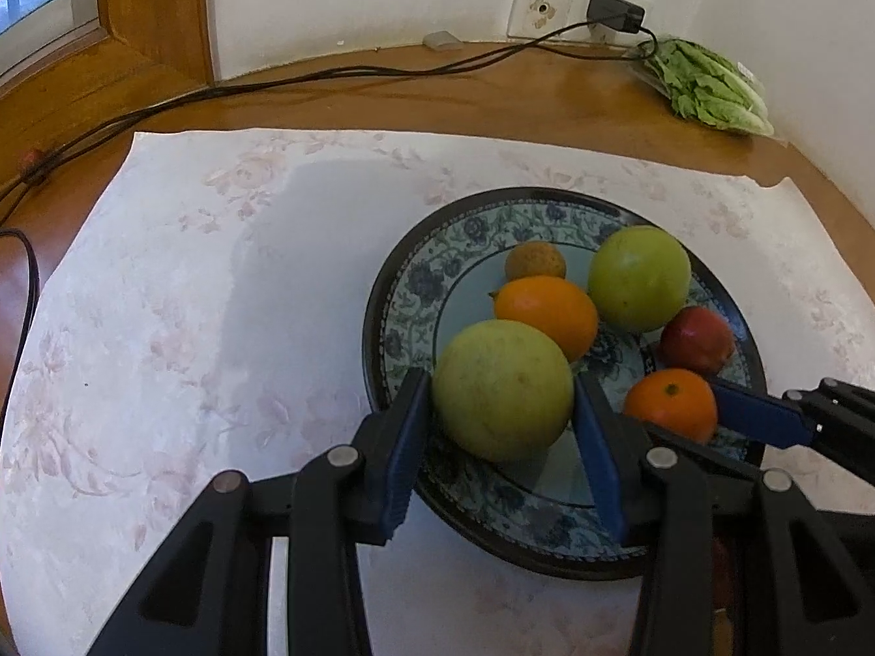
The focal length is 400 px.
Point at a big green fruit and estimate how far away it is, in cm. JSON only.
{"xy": [501, 384], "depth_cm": 10.0}
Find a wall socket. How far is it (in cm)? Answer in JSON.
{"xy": [548, 4], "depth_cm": 40.8}
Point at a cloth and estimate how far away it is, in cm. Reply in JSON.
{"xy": [193, 340], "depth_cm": 12.5}
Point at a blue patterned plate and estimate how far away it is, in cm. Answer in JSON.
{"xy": [531, 513], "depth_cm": 11.1}
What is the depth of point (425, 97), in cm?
29.6
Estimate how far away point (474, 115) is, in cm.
29.1
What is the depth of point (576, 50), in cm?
45.3
